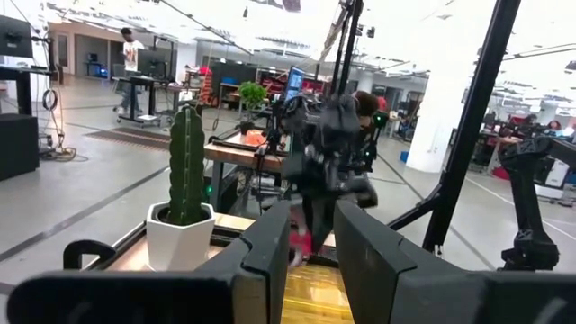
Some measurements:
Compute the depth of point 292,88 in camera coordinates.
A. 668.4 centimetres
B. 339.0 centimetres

B

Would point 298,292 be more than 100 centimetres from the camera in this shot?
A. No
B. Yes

A

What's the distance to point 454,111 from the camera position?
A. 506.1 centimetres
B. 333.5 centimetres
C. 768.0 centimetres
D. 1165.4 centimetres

A

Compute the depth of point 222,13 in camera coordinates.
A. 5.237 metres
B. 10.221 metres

A

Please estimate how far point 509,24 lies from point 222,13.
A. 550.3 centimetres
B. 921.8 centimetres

A

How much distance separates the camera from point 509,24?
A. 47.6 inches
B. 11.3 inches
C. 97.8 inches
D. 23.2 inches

D

